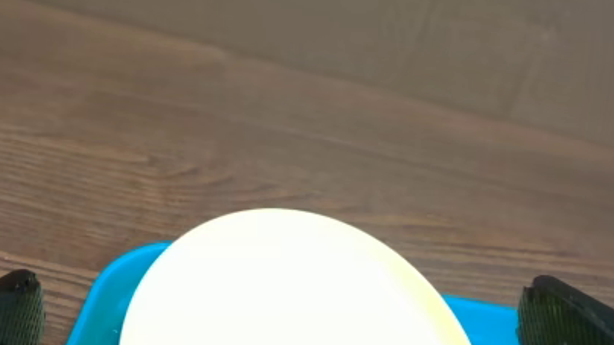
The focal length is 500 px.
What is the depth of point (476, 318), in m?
0.321
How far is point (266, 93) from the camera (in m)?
0.541
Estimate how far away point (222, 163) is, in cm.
41.4
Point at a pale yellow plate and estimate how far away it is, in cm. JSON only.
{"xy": [283, 306], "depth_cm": 28.9}
